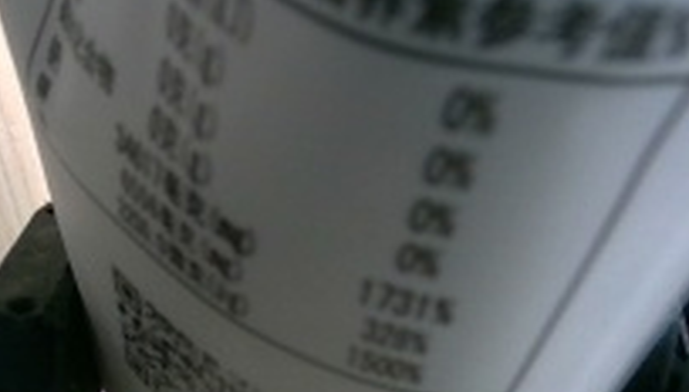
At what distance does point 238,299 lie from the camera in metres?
0.06

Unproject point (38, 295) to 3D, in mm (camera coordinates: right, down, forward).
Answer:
(-32, 10, 73)

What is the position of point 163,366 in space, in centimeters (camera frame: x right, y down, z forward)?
(-1.7, 1.6, 6.6)

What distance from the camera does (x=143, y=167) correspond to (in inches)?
2.08

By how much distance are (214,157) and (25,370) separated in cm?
3.6

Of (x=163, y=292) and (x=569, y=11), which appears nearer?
(x=569, y=11)

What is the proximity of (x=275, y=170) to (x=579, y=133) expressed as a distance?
1.8 centimetres

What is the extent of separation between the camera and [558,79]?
4.2cm

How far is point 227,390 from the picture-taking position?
63 millimetres

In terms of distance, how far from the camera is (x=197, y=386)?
6.5 centimetres

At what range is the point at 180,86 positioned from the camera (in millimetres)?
48

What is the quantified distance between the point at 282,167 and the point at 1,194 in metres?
0.17

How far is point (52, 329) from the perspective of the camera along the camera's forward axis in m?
0.07

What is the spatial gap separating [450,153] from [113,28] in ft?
0.08

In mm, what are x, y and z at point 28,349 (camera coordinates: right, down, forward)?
(-31, 15, 69)

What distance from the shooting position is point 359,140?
4.5 centimetres

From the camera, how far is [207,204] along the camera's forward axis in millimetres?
52
